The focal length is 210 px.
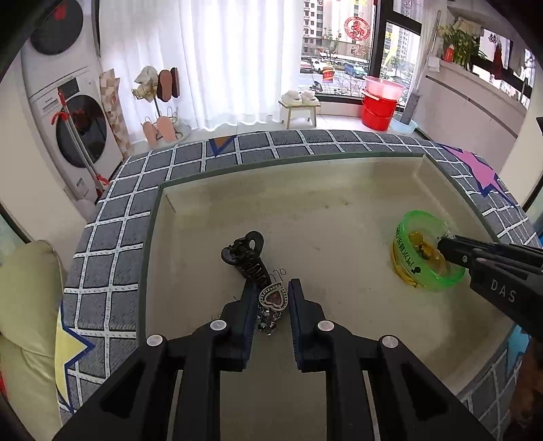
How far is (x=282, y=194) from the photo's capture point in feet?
0.607

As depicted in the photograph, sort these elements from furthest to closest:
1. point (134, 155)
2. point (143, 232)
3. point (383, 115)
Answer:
point (383, 115)
point (134, 155)
point (143, 232)

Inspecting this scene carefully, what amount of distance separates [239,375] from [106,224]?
0.199 m

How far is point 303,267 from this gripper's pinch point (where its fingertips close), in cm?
2.6

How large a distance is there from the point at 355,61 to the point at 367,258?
6.658ft

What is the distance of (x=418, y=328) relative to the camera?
109mm

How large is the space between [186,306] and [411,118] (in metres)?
2.310

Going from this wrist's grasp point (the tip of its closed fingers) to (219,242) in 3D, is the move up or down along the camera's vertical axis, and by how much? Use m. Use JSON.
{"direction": "up", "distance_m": 0.027}

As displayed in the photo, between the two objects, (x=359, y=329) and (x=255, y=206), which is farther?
(x=255, y=206)

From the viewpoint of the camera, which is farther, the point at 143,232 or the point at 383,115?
the point at 383,115

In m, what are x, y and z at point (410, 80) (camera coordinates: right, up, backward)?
(1.357, 1.501, -1.329)

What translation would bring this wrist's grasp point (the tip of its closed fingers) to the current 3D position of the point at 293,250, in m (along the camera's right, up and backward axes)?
(0.014, 0.021, -0.021)

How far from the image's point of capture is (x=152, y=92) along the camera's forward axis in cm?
107.5

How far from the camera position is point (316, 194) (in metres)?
0.187

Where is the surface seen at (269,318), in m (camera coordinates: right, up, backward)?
(-0.002, -0.051, -0.118)

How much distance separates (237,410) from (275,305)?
7.0 centimetres

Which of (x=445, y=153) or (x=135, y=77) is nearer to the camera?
(x=445, y=153)

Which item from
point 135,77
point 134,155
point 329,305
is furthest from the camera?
point 135,77

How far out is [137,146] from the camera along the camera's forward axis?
4.651ft

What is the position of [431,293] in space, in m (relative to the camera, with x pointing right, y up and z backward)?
(0.122, -0.048, -0.123)

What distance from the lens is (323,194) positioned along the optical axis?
7.34 inches

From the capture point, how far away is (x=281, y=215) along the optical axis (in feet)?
0.563

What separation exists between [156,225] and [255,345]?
0.107m

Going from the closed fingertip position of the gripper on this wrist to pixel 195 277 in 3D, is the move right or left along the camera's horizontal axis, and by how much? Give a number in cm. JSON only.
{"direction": "left", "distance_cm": 5.4}

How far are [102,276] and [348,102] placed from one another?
204.6cm

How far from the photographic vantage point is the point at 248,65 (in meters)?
1.168

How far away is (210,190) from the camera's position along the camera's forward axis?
0.554 feet
